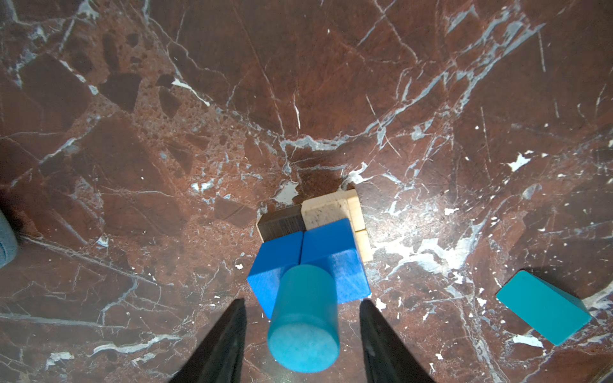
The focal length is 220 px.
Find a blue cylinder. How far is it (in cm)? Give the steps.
Position in the image: (303, 318)
Edges: (271, 320), (337, 316)
Span in pixels = √((337 − 271)² + (320 − 316)²) = 66 px
Physical span ≈ 2.7 cm
Distance from the camera = focal length × physical span / span in pixels = 220 × 2.7 / 66 = 9.0 cm
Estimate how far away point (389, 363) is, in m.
0.063
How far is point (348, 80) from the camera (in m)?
0.134
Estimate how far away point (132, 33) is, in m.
0.135
